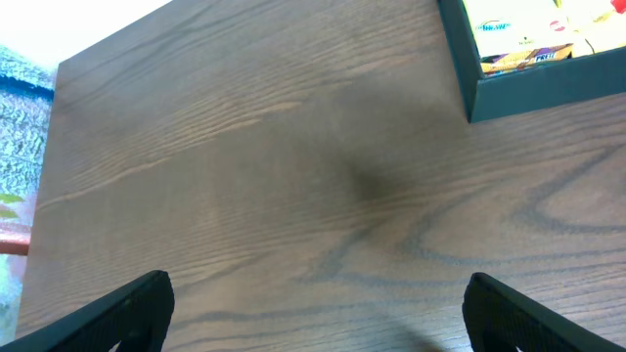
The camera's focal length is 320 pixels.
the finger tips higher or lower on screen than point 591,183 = Lower
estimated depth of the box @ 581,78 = 0.277 m
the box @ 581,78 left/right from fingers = 0.234 m to the right
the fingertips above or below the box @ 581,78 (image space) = Below
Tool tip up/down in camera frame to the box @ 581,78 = Up
